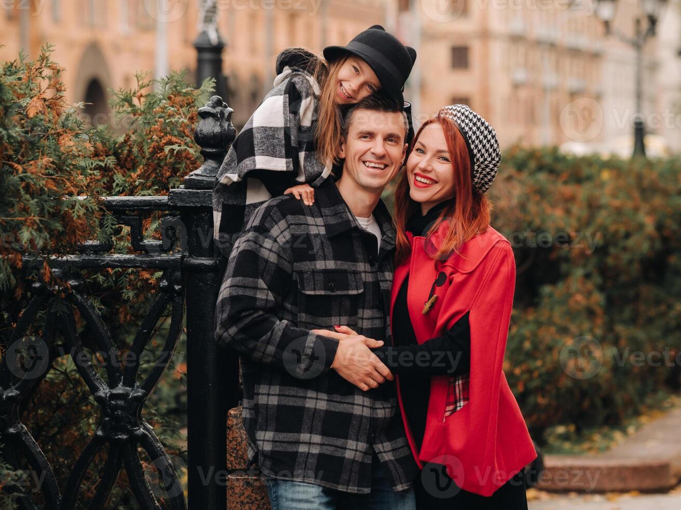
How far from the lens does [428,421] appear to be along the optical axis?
322 centimetres

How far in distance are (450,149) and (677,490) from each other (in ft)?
15.9

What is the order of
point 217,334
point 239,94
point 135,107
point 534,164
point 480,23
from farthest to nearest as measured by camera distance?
point 480,23 → point 239,94 → point 534,164 → point 135,107 → point 217,334

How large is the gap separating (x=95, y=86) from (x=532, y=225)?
79.8ft

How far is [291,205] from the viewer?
3.16 metres

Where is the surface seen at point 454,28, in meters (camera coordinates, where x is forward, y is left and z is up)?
(68.75, -7.73, 15.34)

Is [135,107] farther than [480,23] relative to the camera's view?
No

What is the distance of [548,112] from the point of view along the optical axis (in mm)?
71379

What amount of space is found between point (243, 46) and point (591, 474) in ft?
121

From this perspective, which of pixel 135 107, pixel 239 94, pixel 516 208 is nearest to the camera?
pixel 135 107

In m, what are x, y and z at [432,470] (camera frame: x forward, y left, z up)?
(3.20, -0.29, -0.68)

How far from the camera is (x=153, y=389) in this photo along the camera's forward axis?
11.4 feet

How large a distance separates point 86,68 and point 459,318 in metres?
27.3

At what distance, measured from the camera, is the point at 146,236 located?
3.75m

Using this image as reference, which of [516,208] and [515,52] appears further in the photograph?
[515,52]

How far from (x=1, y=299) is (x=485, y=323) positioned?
5.66 ft

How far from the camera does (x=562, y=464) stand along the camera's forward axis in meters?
7.12

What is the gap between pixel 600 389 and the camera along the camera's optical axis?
8.23 meters

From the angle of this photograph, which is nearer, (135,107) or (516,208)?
(135,107)

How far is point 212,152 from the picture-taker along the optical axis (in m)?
3.38

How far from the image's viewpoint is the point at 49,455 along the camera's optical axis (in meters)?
3.89

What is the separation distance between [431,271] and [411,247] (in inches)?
5.1

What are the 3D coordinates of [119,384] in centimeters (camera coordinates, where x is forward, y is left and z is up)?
(343, 75, -44)
